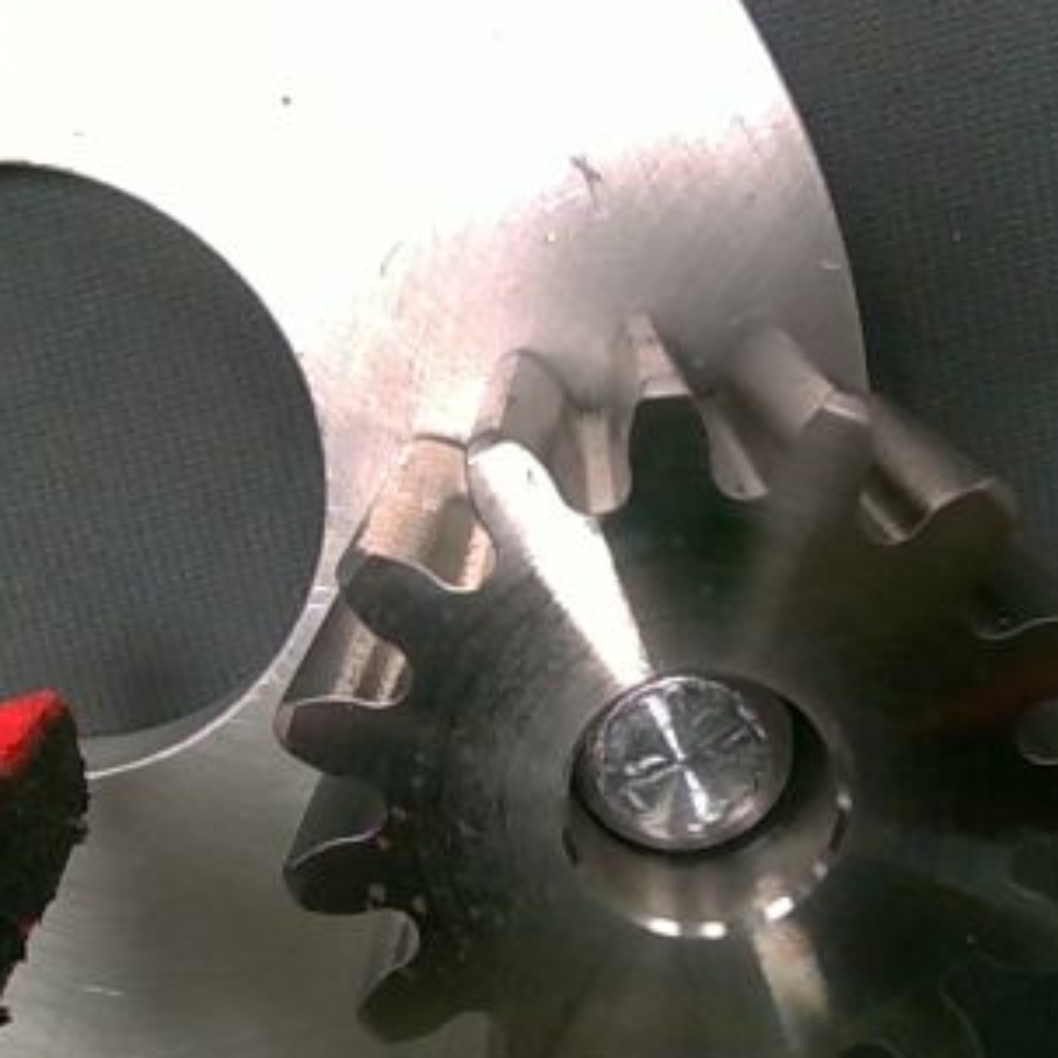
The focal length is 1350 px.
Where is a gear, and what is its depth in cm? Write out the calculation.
Position in the image: (661, 696)
Opposite edges: (489, 1050), (930, 438)
Span in pixels = sqrt((930 - 489)^2 + (1050 - 438)^2) = 754 px
Physical span ≈ 4.8 cm
Depth = focal length * physical span / span in pixels = 1350 * 4.8 / 754 = 8.6 cm
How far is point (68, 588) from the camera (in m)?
0.114
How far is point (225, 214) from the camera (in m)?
0.104
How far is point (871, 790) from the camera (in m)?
0.082
